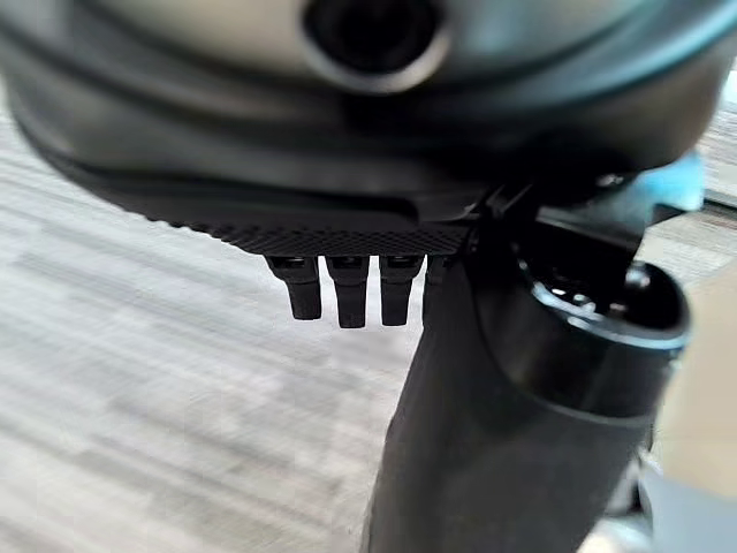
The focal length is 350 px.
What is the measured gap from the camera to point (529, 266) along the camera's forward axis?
5.6cm

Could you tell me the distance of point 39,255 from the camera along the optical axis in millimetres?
721

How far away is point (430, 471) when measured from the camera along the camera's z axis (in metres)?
0.075

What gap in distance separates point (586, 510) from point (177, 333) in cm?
72.2

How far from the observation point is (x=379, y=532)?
10.1 centimetres

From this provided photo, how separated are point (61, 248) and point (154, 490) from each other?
1.738 feet

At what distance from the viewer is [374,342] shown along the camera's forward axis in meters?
0.619

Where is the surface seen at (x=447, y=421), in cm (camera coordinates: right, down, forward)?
(1.2, 2.5, 6.8)

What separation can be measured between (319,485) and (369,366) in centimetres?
20.1

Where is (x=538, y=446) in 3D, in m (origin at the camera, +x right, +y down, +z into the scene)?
(0.025, 0.026, 0.058)

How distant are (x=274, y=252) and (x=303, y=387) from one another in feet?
1.820

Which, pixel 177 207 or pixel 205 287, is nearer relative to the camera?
pixel 177 207

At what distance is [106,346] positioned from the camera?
652mm

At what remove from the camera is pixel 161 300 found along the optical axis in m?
0.671

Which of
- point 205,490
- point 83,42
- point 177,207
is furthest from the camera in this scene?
point 205,490

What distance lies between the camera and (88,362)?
0.645m

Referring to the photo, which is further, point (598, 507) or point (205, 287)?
point (205, 287)

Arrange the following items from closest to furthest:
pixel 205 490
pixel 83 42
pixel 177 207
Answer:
pixel 83 42
pixel 177 207
pixel 205 490

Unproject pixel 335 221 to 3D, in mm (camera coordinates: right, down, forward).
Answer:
(-10, -14, 71)

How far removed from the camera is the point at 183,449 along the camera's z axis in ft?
1.926

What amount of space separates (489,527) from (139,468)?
2.334ft

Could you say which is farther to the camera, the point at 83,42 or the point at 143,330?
the point at 143,330

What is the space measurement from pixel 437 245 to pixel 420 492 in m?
0.058
